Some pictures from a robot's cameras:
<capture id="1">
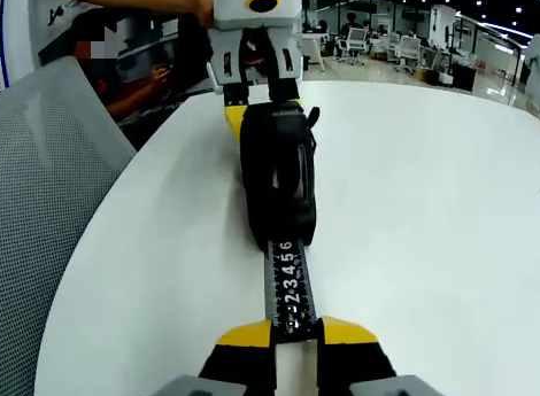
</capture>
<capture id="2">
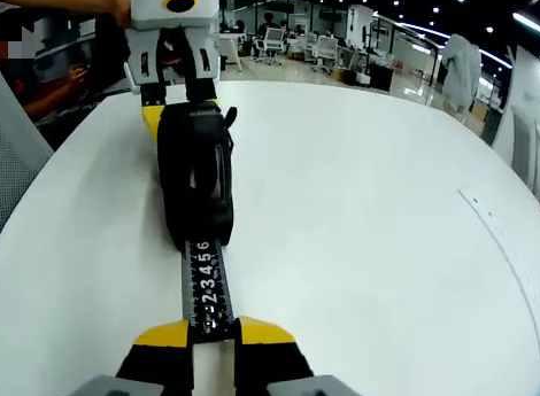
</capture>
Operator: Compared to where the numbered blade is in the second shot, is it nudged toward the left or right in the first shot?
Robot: right
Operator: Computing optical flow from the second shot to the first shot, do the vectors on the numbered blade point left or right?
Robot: right
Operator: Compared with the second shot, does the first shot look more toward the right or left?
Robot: left
